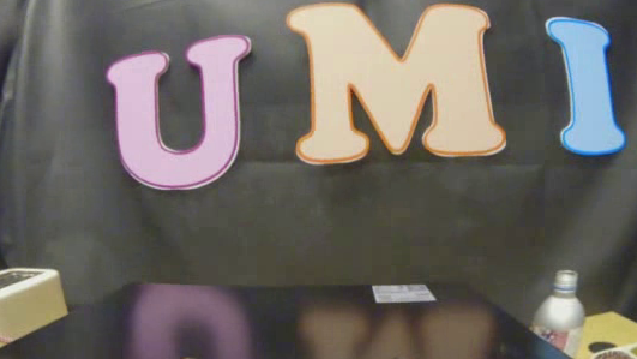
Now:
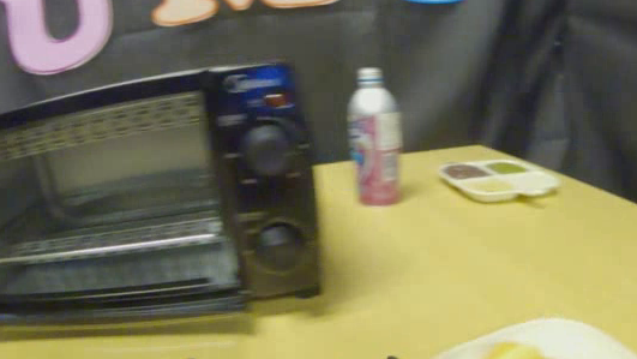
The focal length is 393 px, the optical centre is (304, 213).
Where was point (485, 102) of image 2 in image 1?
[628, 265]
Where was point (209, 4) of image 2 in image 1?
[362, 141]
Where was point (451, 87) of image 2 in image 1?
[603, 252]
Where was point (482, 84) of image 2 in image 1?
[628, 244]
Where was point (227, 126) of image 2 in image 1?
out of view
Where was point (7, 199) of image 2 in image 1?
out of view
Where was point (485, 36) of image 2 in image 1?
out of view
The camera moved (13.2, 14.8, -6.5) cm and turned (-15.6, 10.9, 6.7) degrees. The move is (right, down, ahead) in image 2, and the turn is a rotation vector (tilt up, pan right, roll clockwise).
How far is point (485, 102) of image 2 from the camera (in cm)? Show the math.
In image 1: (628, 265)
Lens distortion: too large to triangulate
Depth: about 76.3 cm
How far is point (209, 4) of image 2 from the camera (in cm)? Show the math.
In image 1: (362, 141)
Lens distortion: too large to triangulate
Depth: about 61.5 cm
